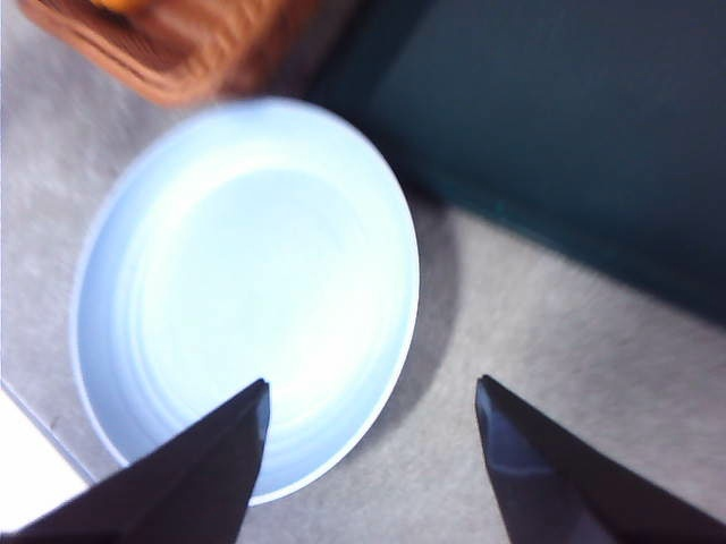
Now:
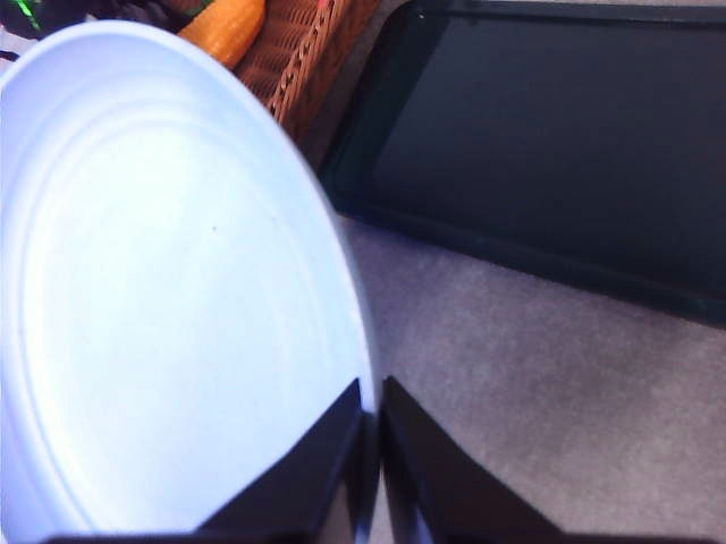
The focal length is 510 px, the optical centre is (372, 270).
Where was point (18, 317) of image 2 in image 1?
out of view
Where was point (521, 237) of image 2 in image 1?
[554, 206]
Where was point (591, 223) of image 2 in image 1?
[647, 201]
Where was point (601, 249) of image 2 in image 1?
[655, 237]
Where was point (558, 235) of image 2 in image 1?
[602, 210]
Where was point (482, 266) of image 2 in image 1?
[499, 236]
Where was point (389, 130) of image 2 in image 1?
[402, 41]
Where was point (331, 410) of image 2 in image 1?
on the gripper
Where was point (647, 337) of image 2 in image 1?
[694, 354]
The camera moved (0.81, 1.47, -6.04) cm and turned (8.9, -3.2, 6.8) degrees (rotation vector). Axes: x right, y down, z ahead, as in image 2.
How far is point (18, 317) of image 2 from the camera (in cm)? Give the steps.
Same point in image 1: out of view, so can't triangulate
Depth by eye ≈ 20.8 cm
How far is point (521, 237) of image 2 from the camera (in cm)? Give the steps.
Same point in image 1: (554, 206)
Lens distortion: small
With the camera's turn undone = (554, 206) rotated by (-8.9, 3.2, -6.8) degrees = (580, 262)
Disparity in x = 580 − 521 = 59 px
Pixels from centre = 580 − 372 = 208 px
Depth = (focal length × move right − pixels from centre × move ahead) / disparity = (510 × 0.81 − 208 × (-6.04)) / 59 = (413.1 − (-1256.32)) / 59 = 1669.42 / 59 = 28.3 cm
